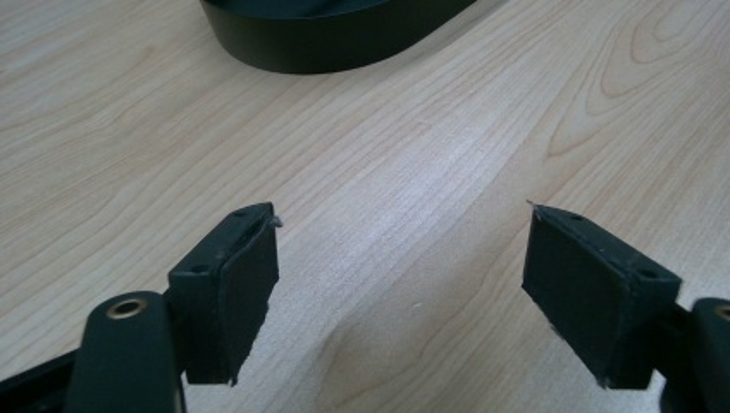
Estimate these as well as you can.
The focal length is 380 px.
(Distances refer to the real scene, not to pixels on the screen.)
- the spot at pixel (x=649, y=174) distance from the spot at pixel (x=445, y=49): 0.114 m
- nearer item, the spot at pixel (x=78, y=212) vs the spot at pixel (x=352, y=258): The spot at pixel (x=352, y=258)
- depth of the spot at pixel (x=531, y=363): 0.114 m
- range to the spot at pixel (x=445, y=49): 0.201 m
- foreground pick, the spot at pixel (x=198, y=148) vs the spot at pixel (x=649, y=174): The spot at pixel (x=649, y=174)
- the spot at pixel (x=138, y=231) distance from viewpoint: 0.159 m
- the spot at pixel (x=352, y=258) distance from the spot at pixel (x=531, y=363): 0.068 m
